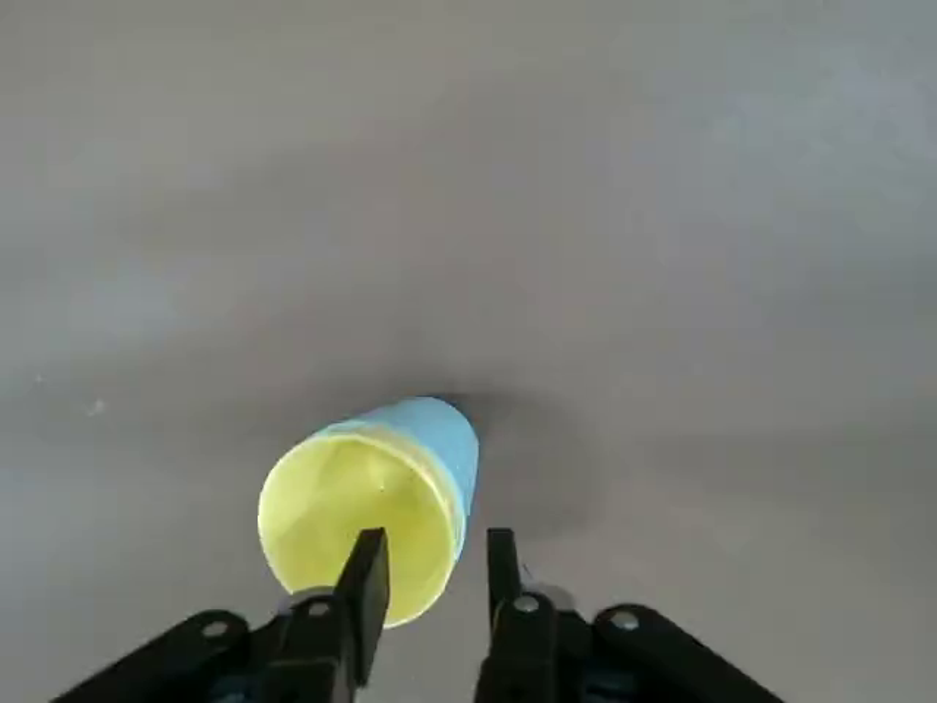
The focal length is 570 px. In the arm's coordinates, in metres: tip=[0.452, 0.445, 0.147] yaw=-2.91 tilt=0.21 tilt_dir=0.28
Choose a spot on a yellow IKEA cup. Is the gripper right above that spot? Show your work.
Yellow IKEA cup: pixel (388, 489)
Going straight down, the gripper lands at: (512, 424)
Gap right in the picture ~ -0.040 m
Gap up in the picture ~ -0.010 m
Picture right, in the arm's axes = (cos(yaw), sin(yaw)) = (cos(-2.91), sin(-2.91)) = (-0.973, -0.230)
Picture up, in the arm's axes = (-sin(yaw), cos(yaw)) = (0.230, -0.973)
Move = gap right * picture right + gap up * picture up = -0.040 * (-0.973, -0.230) + (-0.010) * (0.230, -0.973) = (0.037, 0.019) m
New position = tip + move = (0.452, 0.445) + (0.037, 0.019) = (0.489, 0.464) m
Length of the move = sqrt(0.037**2 + 0.019**2) = 0.042 m
Lined up (within 0.02 m)? 0.042 >= 0.02, so no
